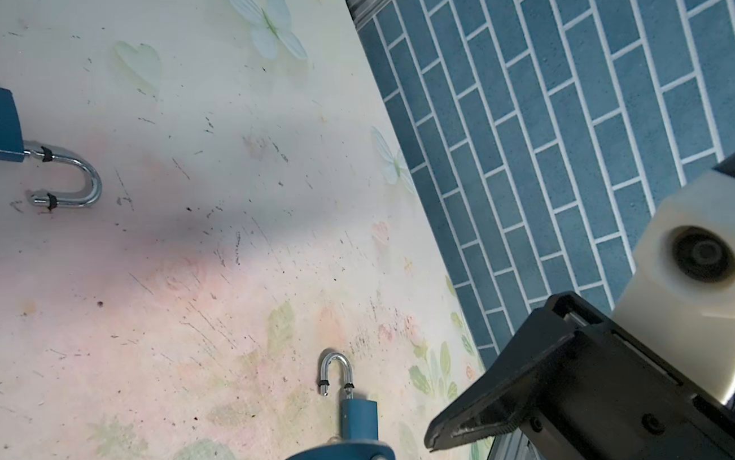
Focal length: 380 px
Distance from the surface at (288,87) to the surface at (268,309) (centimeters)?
24.8 centimeters
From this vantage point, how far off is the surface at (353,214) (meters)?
0.476 meters
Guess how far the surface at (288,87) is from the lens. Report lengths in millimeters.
461 millimeters
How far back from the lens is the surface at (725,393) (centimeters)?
12.1 centimeters
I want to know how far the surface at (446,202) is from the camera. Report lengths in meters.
0.699 meters
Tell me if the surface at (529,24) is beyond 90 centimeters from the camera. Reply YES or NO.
NO
